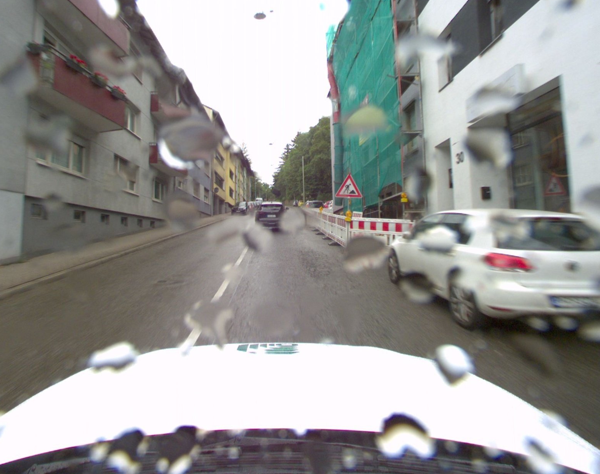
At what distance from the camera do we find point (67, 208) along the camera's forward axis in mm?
11217

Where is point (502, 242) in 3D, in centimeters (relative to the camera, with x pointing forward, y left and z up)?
(459, -229, -4)

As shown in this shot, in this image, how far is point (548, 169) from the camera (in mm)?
8194

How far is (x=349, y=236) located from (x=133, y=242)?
915 centimetres

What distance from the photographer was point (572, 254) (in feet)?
14.5

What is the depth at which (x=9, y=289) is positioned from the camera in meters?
6.39

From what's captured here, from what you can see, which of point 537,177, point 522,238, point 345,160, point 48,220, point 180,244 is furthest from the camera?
point 345,160

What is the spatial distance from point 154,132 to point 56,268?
13650mm

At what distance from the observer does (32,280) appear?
23.5 feet

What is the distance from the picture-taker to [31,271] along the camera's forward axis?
7953 millimetres

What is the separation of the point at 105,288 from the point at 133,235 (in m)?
10.7

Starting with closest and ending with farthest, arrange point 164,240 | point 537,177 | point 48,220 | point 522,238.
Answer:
1. point 522,238
2. point 537,177
3. point 48,220
4. point 164,240

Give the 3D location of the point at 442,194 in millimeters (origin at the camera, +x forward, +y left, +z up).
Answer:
(12551, -4493, 1413)

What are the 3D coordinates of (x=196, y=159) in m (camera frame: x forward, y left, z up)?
(32.26, 9.45, 6.94)

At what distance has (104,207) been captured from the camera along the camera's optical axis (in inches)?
538

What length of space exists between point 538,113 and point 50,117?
13215 mm

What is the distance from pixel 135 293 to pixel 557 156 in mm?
8559

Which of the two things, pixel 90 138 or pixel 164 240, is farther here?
pixel 164 240

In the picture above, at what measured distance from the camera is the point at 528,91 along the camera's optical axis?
26.4 feet

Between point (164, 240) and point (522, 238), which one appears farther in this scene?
point (164, 240)

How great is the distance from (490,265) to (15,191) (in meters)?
10.2

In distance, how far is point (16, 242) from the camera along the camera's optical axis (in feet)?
28.7

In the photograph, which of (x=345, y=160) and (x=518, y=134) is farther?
(x=345, y=160)
